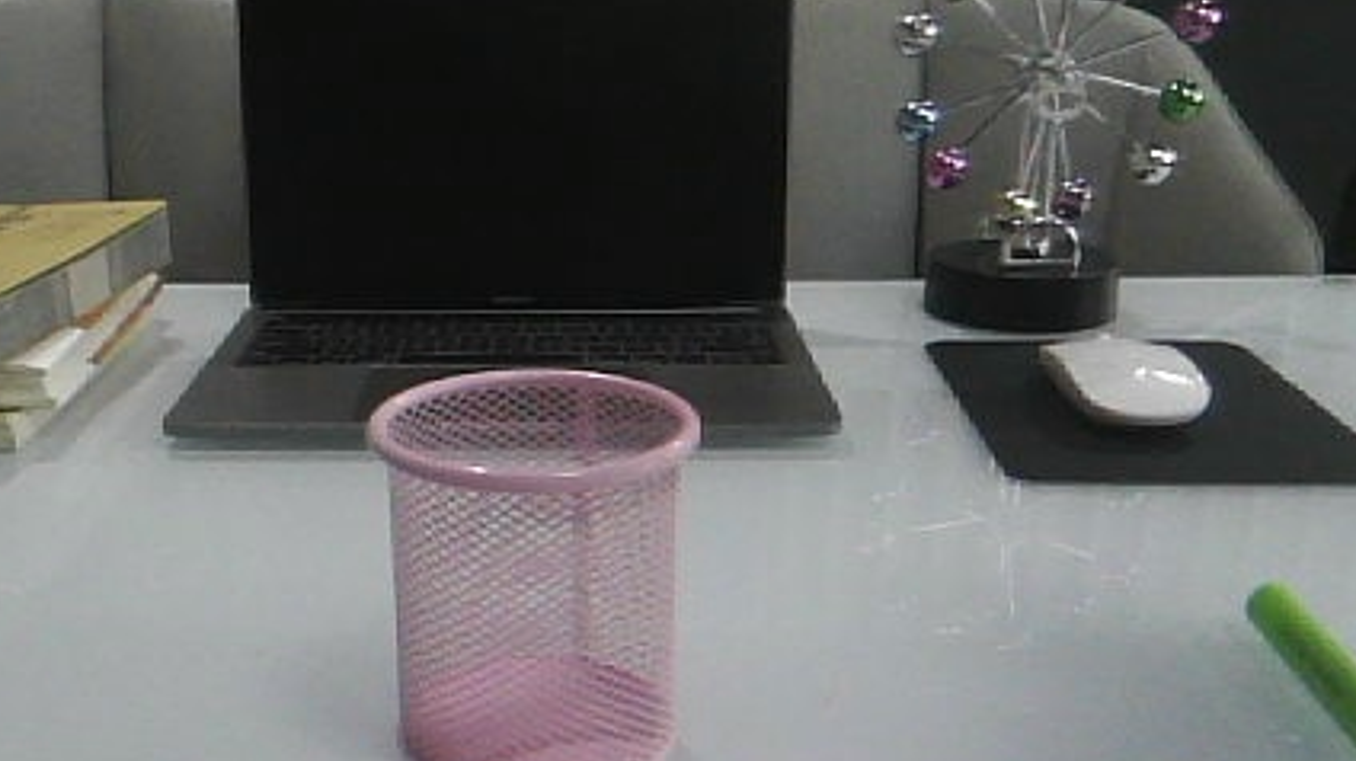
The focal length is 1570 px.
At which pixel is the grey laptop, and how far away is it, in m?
(465, 148), 0.866 m
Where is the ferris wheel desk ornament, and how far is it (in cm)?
(1028, 270), 87.7 cm
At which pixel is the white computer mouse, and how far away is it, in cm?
(1117, 378), 70.2 cm
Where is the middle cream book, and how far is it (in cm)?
(36, 378), 69.7 cm
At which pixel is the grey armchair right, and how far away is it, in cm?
(938, 110), 113.9 cm
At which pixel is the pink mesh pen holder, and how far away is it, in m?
(538, 509), 0.394 m
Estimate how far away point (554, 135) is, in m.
0.865
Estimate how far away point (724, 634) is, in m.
0.533
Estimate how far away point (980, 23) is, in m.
1.138
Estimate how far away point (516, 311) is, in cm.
88.5
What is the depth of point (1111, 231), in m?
1.083
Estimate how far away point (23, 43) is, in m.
1.231
